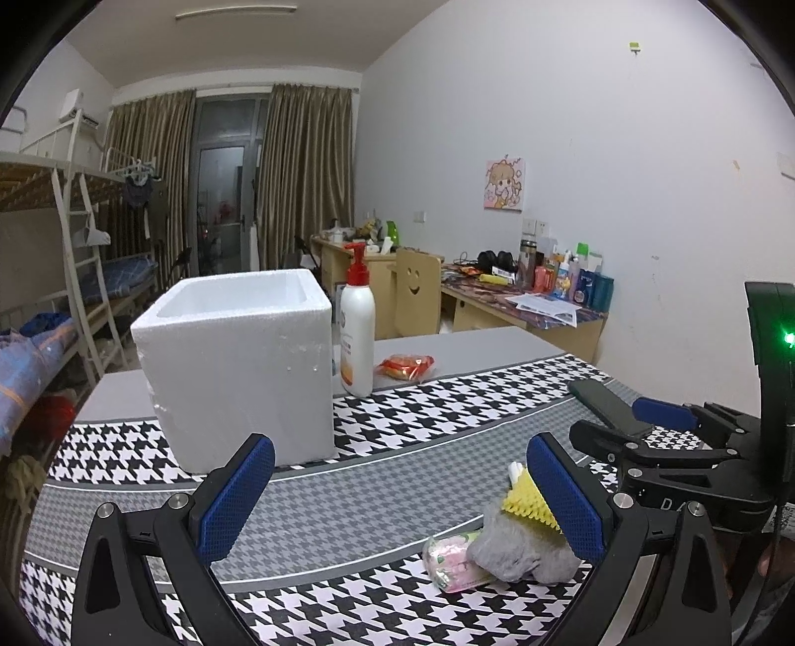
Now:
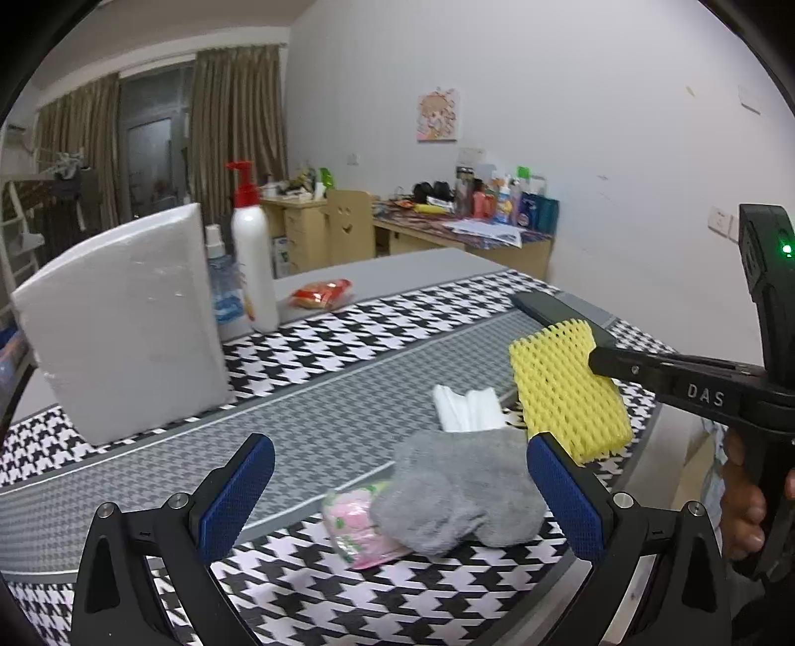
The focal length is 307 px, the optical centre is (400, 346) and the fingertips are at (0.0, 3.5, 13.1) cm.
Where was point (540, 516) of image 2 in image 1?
[576, 565]
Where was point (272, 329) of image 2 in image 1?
[366, 394]
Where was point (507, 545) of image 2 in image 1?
[551, 583]
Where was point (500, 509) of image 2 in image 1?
[549, 556]
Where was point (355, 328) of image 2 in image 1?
[439, 403]
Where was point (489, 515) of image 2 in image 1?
[543, 560]
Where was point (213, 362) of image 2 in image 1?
[327, 421]
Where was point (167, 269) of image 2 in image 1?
[308, 346]
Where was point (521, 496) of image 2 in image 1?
[564, 550]
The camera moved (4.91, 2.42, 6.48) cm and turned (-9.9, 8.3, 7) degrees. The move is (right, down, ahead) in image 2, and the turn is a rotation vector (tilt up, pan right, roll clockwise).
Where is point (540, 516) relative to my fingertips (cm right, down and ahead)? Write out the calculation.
Match in image 1: (576, 565)
Lens distortion: too large to triangulate
Depth ≈ 14.5 cm
Right of the camera ≈ 8.2 cm
Down from the camera ≈ 10.0 cm
From the fingertips = (right, down, depth) - fingertips = (8.2, 10.0, 14.5) - (0.0, 3.5, 13.1) = (8.2, 6.5, 1.4) cm
Between the fingers? no
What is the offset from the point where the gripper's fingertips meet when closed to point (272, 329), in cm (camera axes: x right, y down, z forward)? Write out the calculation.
Match in image 1: (366, 394)
Lens distortion: too large to triangulate
Depth ≈ 33.7 cm
Right of the camera ≈ -14.9 cm
Down from the camera ≈ -2.0 cm
From the fingertips = (right, down, depth) - fingertips = (-14.9, -2.0, 33.7) - (0.0, 3.5, 13.1) = (-14.9, -5.5, 20.6) cm
Between the fingers? no
